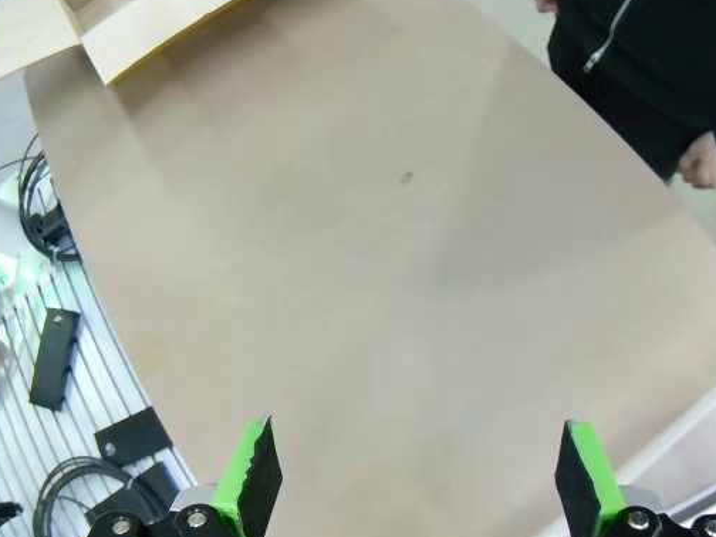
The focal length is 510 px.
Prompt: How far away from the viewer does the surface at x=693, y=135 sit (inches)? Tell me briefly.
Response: Approximately 24.1in.

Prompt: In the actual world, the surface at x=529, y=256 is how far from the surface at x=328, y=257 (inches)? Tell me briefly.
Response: That's roughly 8.0in.

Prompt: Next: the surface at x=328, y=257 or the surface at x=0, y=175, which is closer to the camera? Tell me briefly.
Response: The surface at x=328, y=257 is closer to the camera.

